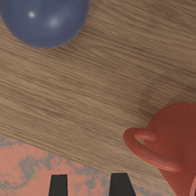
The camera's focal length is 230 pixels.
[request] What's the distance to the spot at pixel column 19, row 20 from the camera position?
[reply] 15.4 centimeters.
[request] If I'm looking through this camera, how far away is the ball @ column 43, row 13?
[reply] 15.0 centimeters.
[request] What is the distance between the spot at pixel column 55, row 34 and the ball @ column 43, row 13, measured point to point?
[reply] 1.8 centimeters.
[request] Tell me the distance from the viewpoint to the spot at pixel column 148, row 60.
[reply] 23.8 centimeters.
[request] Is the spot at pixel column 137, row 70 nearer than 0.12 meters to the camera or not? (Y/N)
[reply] N.
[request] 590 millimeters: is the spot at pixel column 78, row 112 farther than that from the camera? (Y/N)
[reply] N.
